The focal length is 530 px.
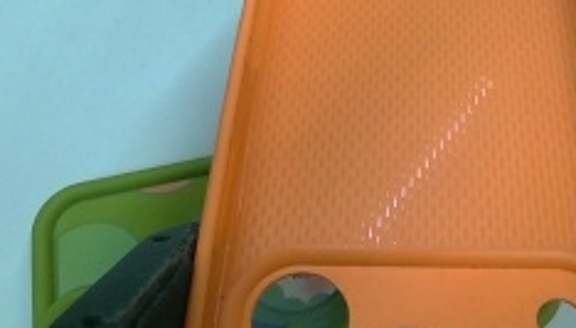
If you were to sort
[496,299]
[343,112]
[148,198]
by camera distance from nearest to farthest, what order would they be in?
[496,299]
[343,112]
[148,198]

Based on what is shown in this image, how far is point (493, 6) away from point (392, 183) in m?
0.04

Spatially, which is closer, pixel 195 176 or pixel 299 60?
pixel 299 60

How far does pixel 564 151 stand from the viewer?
0.08 m

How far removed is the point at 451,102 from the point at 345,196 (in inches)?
1.01

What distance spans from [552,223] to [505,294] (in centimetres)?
1.4

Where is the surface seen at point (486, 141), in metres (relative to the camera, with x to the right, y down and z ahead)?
(0.033, -0.004, 0.087)

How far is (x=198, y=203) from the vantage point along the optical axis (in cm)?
16.8

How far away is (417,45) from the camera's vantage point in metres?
0.10

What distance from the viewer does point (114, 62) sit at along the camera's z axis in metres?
0.21

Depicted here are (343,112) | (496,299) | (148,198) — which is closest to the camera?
(496,299)

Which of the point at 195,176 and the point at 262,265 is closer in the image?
the point at 262,265

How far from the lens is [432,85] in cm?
9.5

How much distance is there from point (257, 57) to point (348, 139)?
0.91 inches

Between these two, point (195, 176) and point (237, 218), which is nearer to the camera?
point (237, 218)

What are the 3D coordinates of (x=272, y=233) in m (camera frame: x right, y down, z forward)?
(-0.002, 0.011, 0.086)

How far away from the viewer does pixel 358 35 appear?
10.3 cm

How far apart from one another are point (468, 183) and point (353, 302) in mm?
27

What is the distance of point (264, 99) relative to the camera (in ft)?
0.32

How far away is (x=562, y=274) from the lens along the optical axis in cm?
7.4

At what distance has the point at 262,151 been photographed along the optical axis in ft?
0.31

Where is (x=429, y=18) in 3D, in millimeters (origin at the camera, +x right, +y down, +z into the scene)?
(27, -28, 102)
